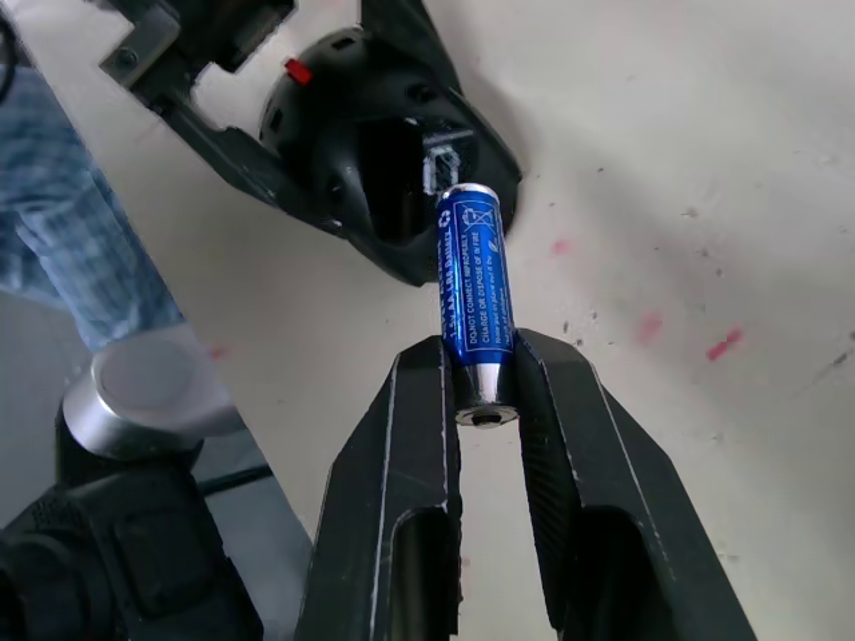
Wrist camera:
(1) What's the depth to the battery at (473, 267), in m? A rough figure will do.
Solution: 0.10 meters
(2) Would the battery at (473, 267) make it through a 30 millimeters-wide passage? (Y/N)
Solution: Y
